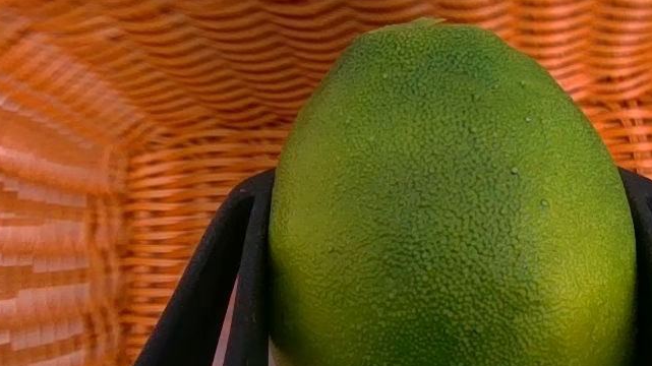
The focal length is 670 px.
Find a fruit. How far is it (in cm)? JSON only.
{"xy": [453, 241], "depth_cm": 9.7}
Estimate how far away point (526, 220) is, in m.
0.098
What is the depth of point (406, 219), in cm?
9.9
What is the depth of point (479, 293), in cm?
9.6
